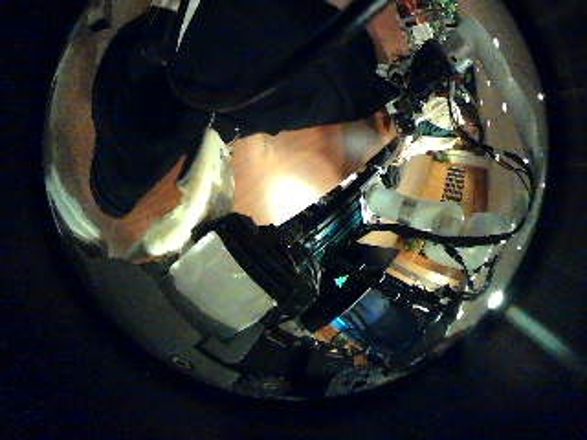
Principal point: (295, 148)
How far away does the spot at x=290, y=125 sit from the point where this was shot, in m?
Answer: Close to 0.196 m.
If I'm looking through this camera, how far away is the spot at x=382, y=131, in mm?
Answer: Estimated at 340 mm.
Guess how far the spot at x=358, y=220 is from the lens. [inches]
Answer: Approximately 16.5 in.
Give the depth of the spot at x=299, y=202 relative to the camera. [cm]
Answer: About 22.1 cm.
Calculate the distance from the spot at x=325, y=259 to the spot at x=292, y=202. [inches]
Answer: I get 12.7 in.
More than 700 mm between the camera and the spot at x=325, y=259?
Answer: no
